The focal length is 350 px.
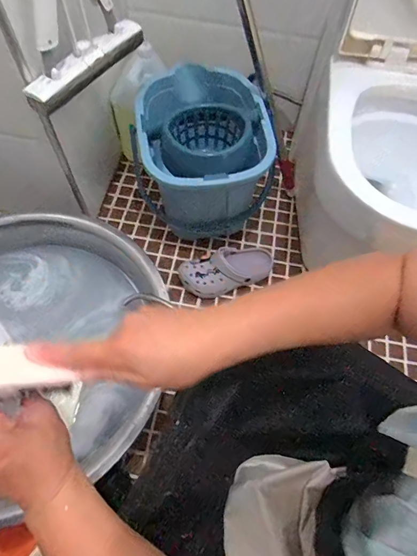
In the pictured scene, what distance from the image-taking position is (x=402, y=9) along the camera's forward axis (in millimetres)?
680

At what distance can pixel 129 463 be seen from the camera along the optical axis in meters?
0.72

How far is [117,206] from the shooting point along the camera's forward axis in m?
1.03

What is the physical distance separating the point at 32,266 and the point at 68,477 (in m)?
0.65

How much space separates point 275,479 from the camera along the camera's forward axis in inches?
14.83

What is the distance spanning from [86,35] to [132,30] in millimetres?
97

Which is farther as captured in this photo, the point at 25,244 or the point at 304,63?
the point at 304,63

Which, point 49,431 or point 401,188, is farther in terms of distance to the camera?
point 401,188

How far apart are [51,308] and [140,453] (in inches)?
14.86

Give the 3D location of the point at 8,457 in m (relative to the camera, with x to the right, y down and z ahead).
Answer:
(-0.152, 0.137, 0.268)

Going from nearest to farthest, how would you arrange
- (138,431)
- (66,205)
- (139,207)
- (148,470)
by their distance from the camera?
(138,431) < (148,470) < (66,205) < (139,207)

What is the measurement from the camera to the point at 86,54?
0.64 meters

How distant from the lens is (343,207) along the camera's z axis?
63.9 centimetres

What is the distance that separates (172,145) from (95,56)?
21.6 cm

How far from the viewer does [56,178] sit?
856 mm

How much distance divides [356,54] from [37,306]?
87.7 cm

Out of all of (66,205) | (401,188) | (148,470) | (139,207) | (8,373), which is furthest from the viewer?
(139,207)

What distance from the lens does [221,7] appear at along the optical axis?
2.871ft

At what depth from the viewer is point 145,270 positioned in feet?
2.55

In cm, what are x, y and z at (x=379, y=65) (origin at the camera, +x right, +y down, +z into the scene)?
(35.4, -44.0, 72.9)

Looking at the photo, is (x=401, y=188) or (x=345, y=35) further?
(x=401, y=188)

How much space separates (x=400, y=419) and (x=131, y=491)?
55.7 cm

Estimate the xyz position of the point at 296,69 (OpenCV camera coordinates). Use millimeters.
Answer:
(246, -581, 982)
